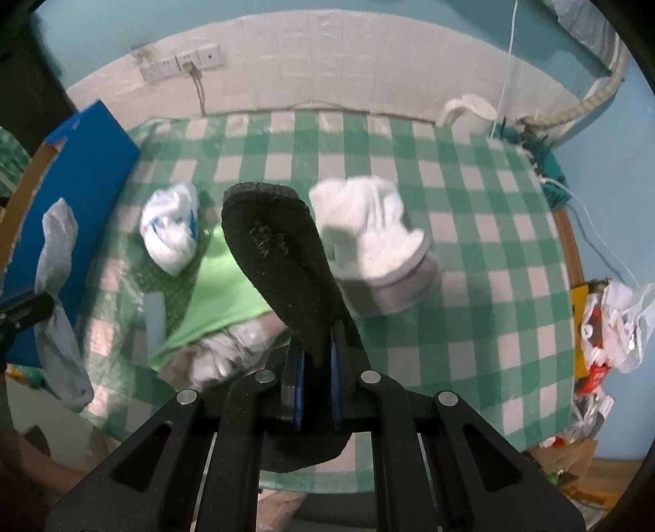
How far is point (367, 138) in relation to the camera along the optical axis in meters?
0.271

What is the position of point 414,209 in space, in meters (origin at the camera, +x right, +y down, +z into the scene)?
(0.105, -0.060, 0.252)

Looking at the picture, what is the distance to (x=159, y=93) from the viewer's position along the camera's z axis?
65.8 cm

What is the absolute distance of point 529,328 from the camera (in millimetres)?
195

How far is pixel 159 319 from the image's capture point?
0.189m

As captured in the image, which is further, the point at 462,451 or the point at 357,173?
the point at 357,173

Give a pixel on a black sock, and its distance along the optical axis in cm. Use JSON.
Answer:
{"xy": [278, 253], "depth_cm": 8.5}

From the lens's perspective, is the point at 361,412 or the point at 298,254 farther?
the point at 298,254

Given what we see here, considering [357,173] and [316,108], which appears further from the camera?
[316,108]

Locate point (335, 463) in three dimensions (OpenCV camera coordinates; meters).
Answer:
(0.014, 0.154, 0.151)

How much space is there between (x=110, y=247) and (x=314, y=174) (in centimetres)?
25.0

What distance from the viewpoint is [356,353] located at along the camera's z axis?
0.306 feet

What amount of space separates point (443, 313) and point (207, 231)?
9.37 inches

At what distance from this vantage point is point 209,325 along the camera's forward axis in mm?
167

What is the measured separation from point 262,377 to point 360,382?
0.032 m

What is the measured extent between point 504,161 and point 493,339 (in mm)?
244

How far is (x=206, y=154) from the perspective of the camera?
27.0 centimetres

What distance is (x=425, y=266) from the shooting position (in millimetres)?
180
